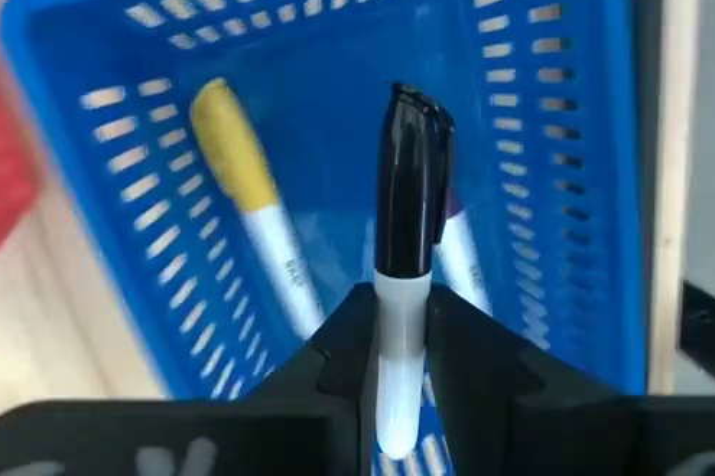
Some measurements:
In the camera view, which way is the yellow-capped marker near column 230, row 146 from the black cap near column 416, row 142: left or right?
Left
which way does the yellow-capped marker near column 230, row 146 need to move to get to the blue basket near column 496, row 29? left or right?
Right
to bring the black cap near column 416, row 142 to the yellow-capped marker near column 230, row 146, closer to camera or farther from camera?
Farther
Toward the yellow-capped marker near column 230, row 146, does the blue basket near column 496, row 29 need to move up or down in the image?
Down
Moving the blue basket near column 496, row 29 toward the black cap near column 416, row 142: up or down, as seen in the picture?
Down
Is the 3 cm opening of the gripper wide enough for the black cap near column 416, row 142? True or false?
True
